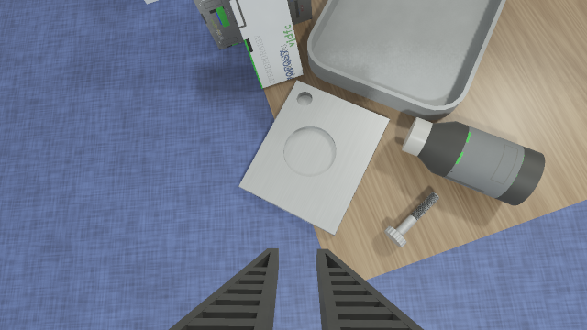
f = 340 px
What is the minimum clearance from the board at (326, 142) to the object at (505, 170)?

About 1.9 centimetres

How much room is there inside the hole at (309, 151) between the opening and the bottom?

About 0.5 centimetres

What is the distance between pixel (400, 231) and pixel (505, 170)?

About 8.9 centimetres

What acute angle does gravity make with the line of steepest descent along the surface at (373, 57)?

About 90°

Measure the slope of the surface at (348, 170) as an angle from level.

About 0°

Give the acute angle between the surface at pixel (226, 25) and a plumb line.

About 0°

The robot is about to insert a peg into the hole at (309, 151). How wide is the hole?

About 4.7 centimetres

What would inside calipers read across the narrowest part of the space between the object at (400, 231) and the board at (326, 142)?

About 3.4 centimetres

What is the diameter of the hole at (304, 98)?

About 1.5 centimetres

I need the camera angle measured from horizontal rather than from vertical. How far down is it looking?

About 74°

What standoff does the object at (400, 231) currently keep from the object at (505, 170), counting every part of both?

About 1.4 centimetres

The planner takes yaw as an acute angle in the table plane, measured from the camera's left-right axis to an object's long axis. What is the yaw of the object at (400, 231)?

About 43°

